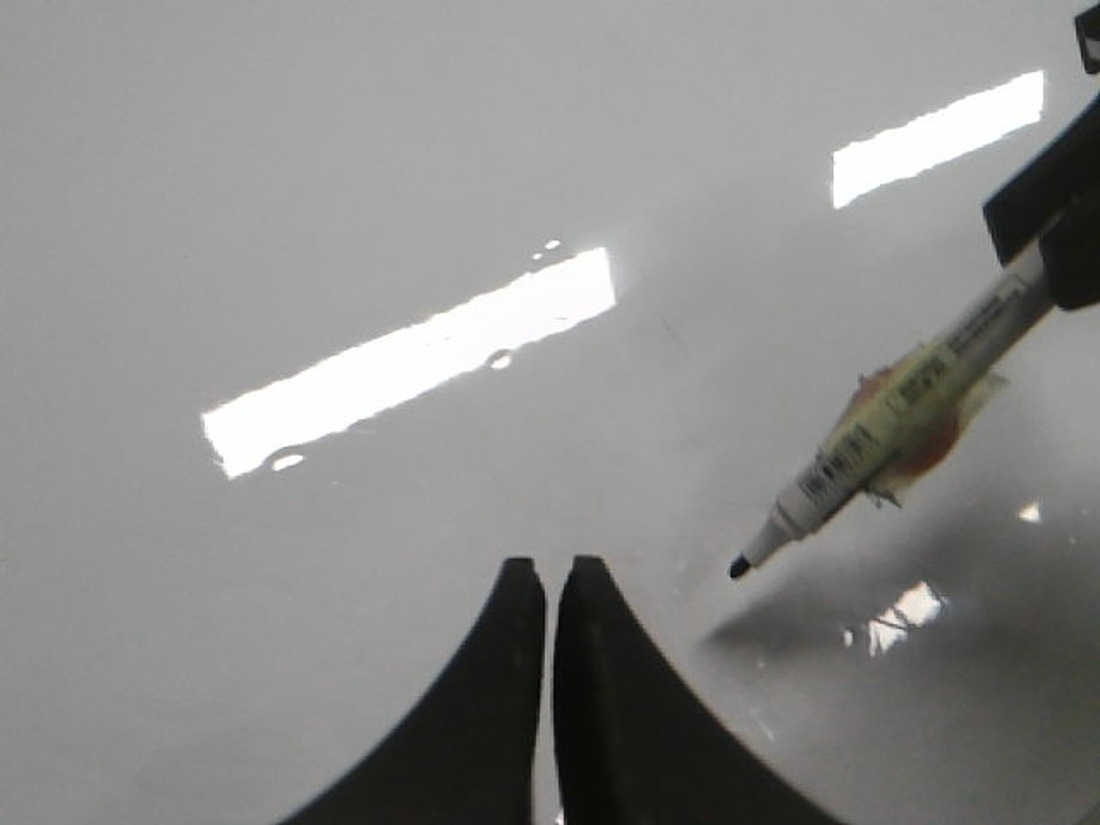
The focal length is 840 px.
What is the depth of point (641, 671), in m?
0.085
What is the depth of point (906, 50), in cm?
43.2
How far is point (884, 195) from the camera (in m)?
0.375
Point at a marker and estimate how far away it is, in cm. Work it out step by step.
Location: (903, 421)
Edge pixels: (858, 391), (945, 455)
Apparent span = √((945 - 858)² + (455 - 391)²) = 108 px
Physical span ≈ 2.9 cm
Distance = focal length · physical span / apparent span = 840 · 2.9 / 108 = 22.6 cm
